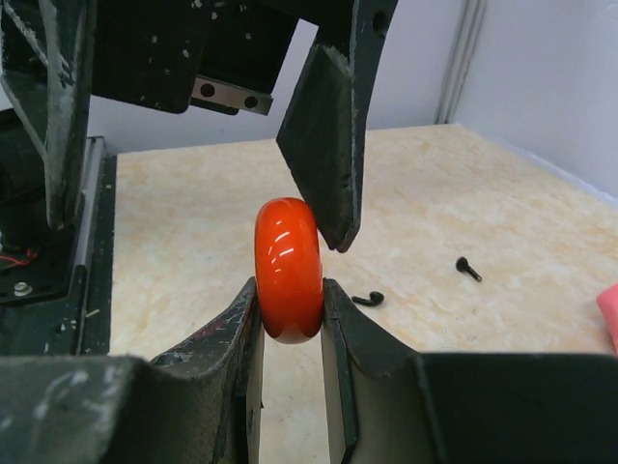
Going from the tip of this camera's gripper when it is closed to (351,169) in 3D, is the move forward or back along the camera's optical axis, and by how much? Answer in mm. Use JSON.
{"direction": "back", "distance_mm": 27}

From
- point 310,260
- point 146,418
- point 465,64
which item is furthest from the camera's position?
point 465,64

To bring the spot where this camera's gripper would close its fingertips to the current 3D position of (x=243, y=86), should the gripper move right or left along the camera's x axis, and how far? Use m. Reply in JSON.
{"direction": "left", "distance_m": 0.025}

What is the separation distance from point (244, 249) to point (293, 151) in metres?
0.29

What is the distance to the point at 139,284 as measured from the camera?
0.38 metres

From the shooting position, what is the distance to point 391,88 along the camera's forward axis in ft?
2.67

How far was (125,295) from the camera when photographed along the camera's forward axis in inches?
14.57

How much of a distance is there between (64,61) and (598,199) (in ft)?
2.37

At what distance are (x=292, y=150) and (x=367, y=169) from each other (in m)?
0.49

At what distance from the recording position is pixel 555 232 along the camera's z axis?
1.664 feet

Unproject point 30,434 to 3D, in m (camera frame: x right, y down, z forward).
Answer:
(-0.022, 0.016, 0.030)

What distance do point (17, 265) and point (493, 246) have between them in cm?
53.3

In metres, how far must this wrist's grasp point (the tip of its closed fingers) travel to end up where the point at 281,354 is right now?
0.20

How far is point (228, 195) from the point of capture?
53.4 centimetres

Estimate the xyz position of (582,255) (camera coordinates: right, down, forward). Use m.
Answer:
(0.343, 0.026, 0.468)

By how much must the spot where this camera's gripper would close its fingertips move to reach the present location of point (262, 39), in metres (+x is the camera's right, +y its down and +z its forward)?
(-0.016, -0.104, 0.011)

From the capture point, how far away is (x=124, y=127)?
670 mm

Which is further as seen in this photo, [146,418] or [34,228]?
[34,228]

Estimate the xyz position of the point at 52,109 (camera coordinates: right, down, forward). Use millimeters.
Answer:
(-57, -28, 84)

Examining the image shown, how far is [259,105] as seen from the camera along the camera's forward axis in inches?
6.78

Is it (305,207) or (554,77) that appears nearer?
(305,207)

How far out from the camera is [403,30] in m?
0.75

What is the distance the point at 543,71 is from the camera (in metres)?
0.66

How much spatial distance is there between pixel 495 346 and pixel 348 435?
1.065ft

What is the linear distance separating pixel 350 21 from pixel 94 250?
0.41m

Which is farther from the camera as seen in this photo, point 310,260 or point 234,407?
point 310,260

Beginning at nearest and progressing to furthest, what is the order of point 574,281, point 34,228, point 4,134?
point 4,134 → point 34,228 → point 574,281
